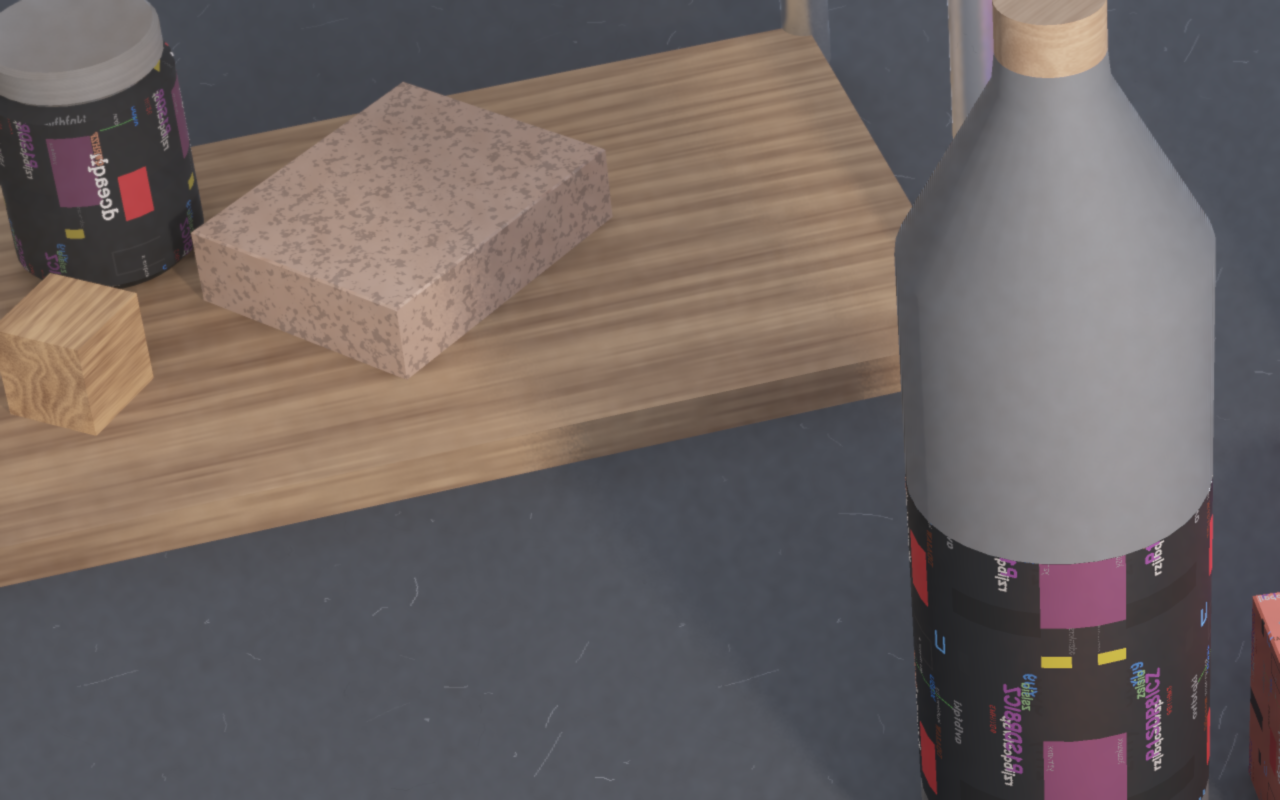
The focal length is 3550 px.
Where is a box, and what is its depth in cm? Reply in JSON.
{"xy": [403, 228], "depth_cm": 134.8}
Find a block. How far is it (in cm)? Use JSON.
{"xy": [73, 354], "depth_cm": 129.2}
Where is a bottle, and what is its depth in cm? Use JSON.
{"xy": [1058, 436], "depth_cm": 96.2}
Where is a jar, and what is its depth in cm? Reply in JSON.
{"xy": [94, 142], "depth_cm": 134.4}
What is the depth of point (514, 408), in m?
1.304
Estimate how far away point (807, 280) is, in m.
1.355
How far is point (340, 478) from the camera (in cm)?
128.2
